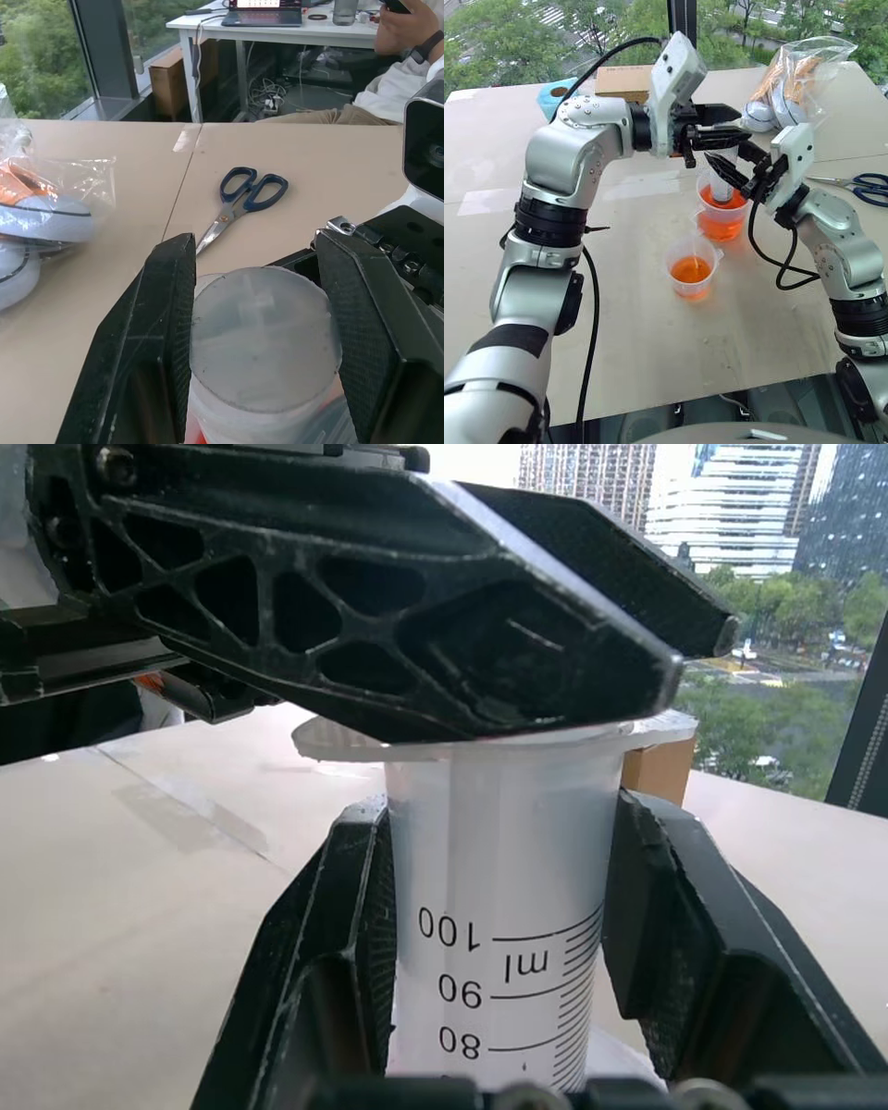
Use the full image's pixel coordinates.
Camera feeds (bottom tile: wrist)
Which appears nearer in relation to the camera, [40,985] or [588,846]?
[588,846]

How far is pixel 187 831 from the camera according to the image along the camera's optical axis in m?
0.385

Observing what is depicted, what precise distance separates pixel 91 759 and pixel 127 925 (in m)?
0.282

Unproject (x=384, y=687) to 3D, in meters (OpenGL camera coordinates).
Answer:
(-0.006, 0.011, -0.066)

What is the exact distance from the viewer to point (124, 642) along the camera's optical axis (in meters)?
0.082

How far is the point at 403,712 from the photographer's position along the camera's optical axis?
6.8 centimetres

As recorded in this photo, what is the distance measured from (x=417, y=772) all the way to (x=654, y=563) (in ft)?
0.142

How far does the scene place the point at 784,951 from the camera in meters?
0.061

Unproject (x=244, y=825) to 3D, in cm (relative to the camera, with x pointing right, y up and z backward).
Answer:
(-13.6, -3.5, -39.0)

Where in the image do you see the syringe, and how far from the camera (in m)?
(506, 860), 0.077 m

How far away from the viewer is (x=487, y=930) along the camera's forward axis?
80mm

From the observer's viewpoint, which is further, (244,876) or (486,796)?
(244,876)

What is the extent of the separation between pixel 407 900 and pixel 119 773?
1.569 feet

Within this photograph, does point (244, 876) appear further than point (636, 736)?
Yes

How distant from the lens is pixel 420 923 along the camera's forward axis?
85 mm

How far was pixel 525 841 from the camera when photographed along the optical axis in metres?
0.076

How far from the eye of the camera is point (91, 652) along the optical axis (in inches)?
3.12

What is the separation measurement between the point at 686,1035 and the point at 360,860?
0.048 metres
